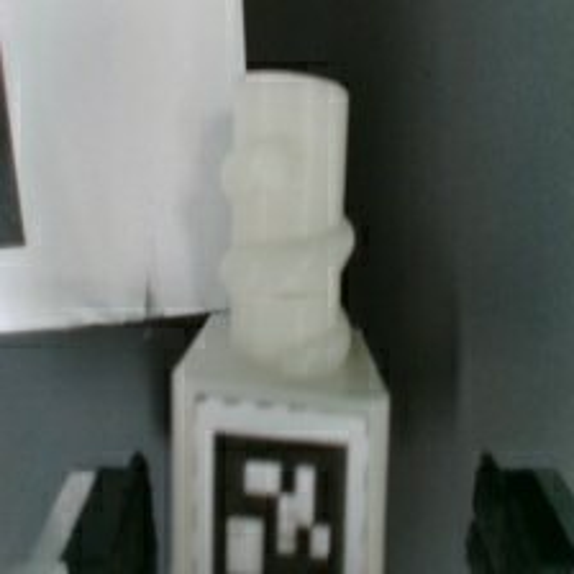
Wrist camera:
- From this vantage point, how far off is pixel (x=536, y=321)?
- 9.1 centimetres
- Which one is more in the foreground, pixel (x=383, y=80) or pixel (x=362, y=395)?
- pixel (x=362, y=395)
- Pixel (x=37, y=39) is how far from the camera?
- 8.2 centimetres
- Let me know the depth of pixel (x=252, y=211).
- 6.5 centimetres
